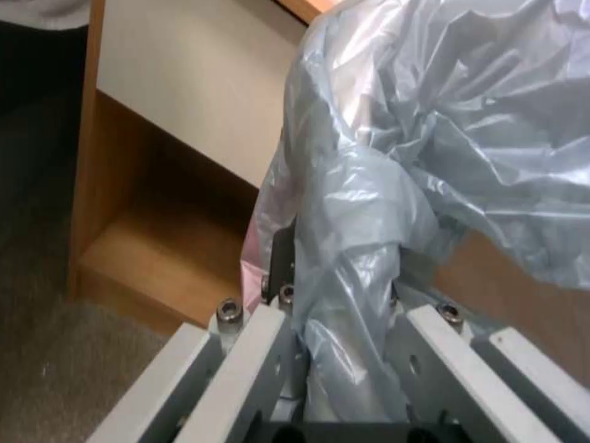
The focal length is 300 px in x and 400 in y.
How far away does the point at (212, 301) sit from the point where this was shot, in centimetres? I'd estimate 53.0 cm.
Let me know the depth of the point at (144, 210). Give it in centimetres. I'd estimate 57.2 cm.
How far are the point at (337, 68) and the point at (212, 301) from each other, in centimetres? About 46.4 cm.
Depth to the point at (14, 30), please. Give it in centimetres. Somewhere near 31.8 cm.
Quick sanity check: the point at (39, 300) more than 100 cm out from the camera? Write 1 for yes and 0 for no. 0
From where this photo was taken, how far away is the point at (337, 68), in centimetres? 12.1 cm.
